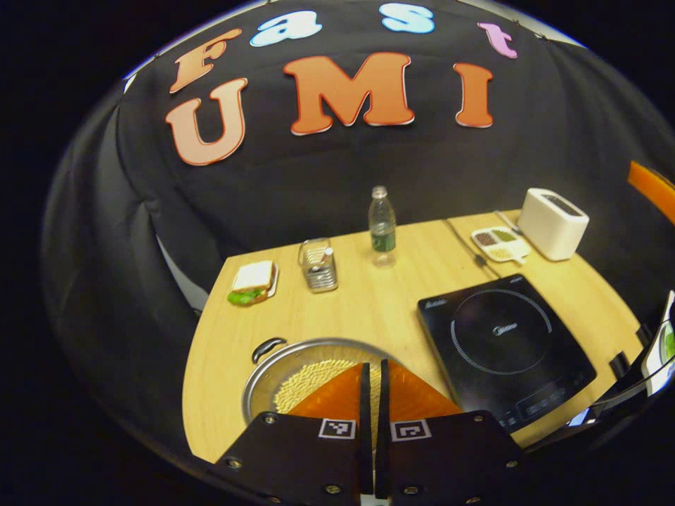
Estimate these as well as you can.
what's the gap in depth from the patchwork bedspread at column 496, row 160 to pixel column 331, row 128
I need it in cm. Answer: patchwork bedspread not visible
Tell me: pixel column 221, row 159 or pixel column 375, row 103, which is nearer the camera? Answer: pixel column 375, row 103
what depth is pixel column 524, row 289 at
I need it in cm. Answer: approx. 32.7 centimeters
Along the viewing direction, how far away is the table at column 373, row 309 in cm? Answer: approx. 46.4 centimeters
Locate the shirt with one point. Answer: shirt not found
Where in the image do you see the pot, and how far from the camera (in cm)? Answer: column 306, row 373, 32.0 centimeters
